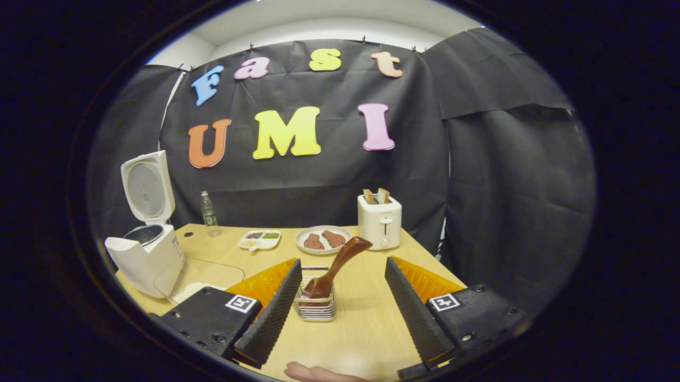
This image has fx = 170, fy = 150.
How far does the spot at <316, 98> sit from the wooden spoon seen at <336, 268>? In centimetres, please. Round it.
88
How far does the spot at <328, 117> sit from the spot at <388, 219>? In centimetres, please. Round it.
64
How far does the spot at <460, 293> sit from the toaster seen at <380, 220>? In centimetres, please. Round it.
41
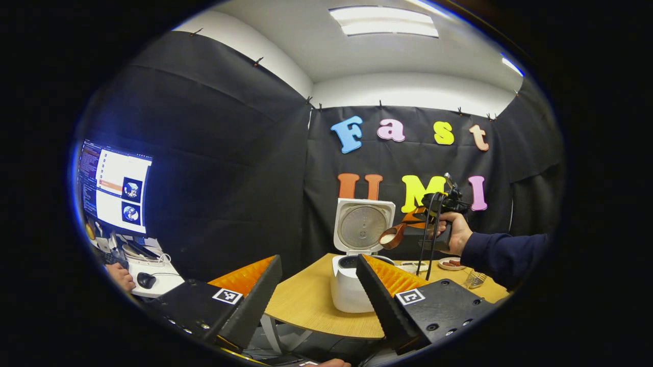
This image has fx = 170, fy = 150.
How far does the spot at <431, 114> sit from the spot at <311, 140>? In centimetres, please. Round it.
108
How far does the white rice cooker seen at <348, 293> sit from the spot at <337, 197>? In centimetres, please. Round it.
88
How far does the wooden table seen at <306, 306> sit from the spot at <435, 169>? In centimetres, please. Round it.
122
